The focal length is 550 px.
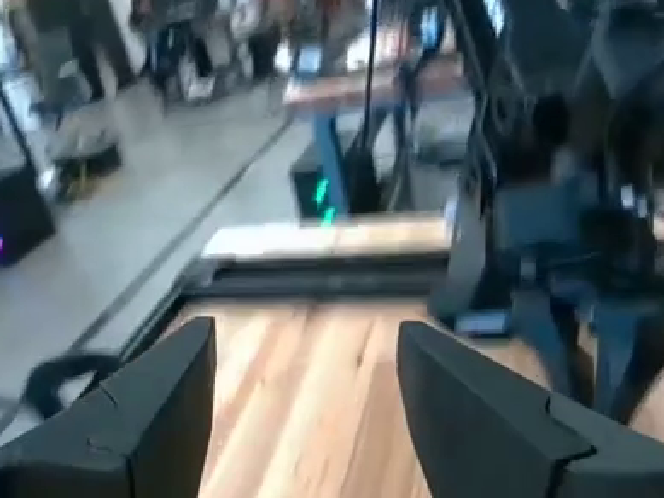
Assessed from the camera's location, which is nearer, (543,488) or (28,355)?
(543,488)

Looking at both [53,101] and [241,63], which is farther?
[241,63]

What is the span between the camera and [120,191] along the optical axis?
3817 mm

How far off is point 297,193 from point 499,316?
5.317ft

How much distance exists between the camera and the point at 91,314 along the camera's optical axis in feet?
7.806

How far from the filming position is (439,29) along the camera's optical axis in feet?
4.652

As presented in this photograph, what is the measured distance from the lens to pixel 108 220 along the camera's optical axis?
3.358m

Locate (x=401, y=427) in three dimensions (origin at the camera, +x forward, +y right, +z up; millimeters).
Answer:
(411, 50, -130)

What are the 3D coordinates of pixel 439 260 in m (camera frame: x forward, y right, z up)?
(0.579, 0.107, -0.011)

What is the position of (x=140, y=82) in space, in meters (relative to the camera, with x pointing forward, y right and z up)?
(4.806, -1.721, 1.498)

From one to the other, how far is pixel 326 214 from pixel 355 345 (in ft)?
4.543

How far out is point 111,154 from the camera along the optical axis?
4.204 metres

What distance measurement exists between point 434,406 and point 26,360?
8.087ft

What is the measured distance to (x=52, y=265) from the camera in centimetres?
295.3

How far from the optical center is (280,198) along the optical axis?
10.186ft

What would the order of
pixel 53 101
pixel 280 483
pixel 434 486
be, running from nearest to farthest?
1. pixel 434 486
2. pixel 280 483
3. pixel 53 101

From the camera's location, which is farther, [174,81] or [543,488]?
[174,81]

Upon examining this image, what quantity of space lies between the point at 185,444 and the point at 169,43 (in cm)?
525.8

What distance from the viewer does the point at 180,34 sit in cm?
478.2

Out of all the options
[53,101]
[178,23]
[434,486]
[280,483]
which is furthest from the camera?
[178,23]

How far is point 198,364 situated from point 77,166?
4.402 m

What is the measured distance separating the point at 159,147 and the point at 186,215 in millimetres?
1697

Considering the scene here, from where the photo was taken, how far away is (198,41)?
4.846 metres
